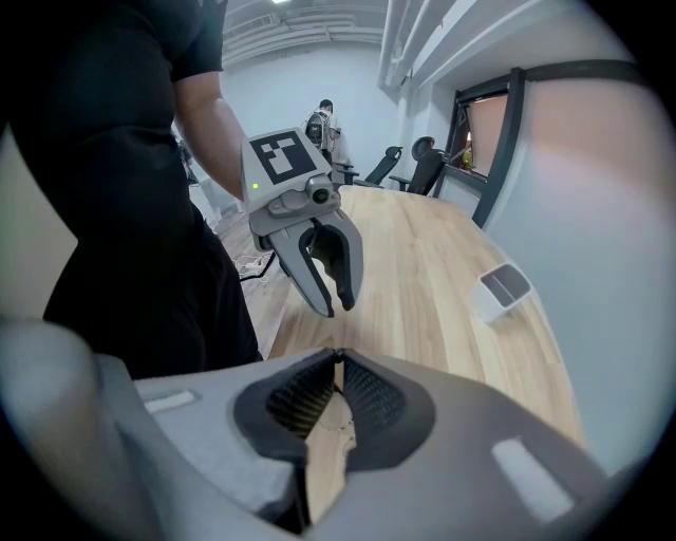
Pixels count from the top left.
Is it the case that pixel (214, 228) lies farther from the camera than pixel (388, 199)? Reply YES or NO.
YES
Please tell me the depth of pixel (381, 193) as seen from the camera. Report lengths in cm.
85.1 cm or so.
What's the straight distance from pixel (214, 228) over to pixel (388, 199) (cm)?
My estimate is 226.6 cm.
Give the 3D distance separating pixel (472, 194) and pixel (442, 179). Report lengths in cm.
About 61.3 cm, straight-line.
In the actual world, pixel (262, 138) is how far from pixel (381, 193) (cm)?
approx 85.2 cm
depth from camera for pixel (262, 138)
Report lengths in cm.
I'd say 11.8 cm.
Who's closer to the camera, pixel (442, 179) or pixel (305, 215)?
Pixel (305, 215), it seems.
